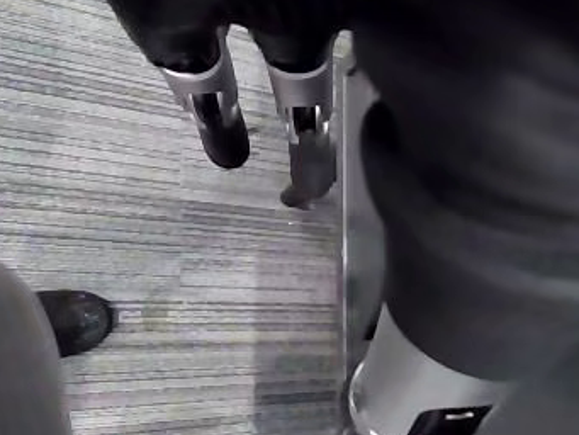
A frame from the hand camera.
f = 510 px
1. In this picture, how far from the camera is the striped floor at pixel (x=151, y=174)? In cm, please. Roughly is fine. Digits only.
60
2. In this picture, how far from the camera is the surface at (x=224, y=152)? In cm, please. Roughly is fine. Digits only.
18
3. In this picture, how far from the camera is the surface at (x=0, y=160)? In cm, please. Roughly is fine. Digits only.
55
